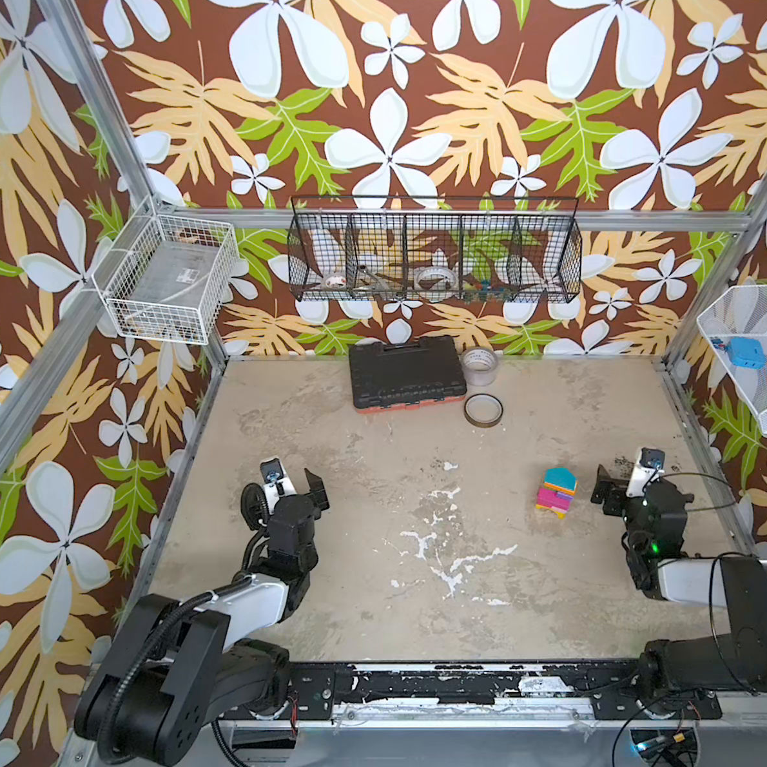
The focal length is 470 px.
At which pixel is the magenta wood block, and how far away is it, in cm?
(544, 497), 91.7 cm
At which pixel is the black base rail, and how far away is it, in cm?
(615, 692), 75.5 cm
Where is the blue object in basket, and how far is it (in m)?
(744, 352), 0.875 m
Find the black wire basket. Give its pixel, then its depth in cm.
(374, 248), 100.7 cm
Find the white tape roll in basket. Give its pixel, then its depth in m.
(432, 276), 1.007 m
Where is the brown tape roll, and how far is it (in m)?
(479, 410), 1.117 m
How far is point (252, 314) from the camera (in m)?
1.16
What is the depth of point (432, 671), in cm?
78.6
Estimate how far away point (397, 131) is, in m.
0.83
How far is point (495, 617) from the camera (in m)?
0.84
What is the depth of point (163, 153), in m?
0.87
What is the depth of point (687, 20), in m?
0.71
